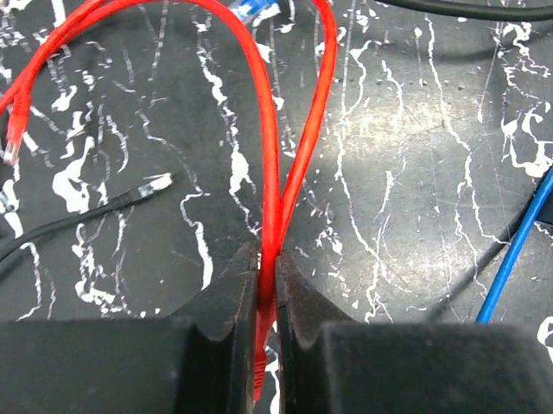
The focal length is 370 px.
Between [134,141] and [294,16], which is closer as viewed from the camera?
[294,16]

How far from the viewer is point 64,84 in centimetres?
26.2

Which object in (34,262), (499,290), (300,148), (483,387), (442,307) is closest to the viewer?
(483,387)

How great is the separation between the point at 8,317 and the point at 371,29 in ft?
1.120

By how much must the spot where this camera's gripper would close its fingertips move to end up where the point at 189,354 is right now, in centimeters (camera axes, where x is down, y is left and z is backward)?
(-0.4, 0.5, 11.1)

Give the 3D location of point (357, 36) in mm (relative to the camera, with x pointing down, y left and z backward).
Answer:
(-108, -51, -238)

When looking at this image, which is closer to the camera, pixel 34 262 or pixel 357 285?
pixel 357 285

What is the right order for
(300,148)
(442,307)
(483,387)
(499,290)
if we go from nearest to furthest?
(483,387) → (300,148) → (499,290) → (442,307)

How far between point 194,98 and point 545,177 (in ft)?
0.761

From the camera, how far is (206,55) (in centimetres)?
24.9

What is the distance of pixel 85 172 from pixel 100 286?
0.279 ft

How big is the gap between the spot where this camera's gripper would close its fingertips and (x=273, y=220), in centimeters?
2.0

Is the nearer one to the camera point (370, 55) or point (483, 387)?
point (483, 387)

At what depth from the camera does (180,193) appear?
26.1 centimetres

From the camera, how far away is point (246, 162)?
254mm

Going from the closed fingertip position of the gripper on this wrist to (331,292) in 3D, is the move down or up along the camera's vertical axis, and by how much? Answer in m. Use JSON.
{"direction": "down", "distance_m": 0.040}

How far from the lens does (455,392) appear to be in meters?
0.030

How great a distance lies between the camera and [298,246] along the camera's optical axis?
256 millimetres

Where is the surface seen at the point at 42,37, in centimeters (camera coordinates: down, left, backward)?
(-12.0, 16.6, -26.1)

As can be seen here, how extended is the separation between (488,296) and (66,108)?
0.311 meters

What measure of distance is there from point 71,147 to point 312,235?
0.184m

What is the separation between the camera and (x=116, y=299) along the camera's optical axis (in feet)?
0.905

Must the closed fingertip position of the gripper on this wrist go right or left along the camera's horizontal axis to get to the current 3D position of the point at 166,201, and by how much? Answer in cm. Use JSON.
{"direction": "left", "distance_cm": 7.4}

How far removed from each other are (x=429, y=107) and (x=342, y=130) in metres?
0.056

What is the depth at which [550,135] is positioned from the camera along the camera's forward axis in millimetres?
231

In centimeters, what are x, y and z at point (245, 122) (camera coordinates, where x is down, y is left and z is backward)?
(-5.6, 2.1, -25.1)

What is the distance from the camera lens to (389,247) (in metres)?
0.249
